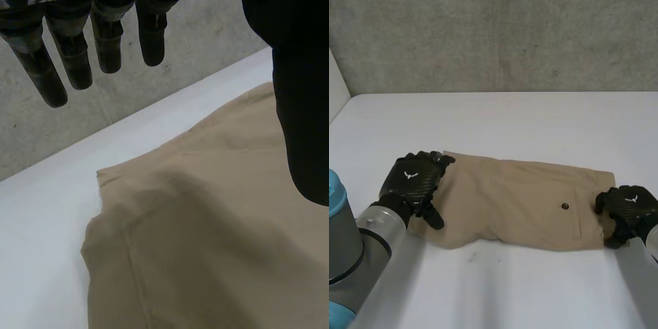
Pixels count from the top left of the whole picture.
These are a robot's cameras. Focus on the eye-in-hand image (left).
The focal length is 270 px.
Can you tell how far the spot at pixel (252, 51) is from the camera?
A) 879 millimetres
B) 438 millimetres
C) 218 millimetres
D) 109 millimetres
A)
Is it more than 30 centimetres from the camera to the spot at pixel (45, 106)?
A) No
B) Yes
B)
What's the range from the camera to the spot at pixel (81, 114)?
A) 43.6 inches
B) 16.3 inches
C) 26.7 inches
C)
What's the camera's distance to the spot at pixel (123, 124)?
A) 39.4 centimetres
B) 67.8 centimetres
B)
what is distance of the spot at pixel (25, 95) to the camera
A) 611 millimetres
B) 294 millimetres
A)
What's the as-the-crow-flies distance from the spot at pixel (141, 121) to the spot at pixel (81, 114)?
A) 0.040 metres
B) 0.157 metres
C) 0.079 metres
B)
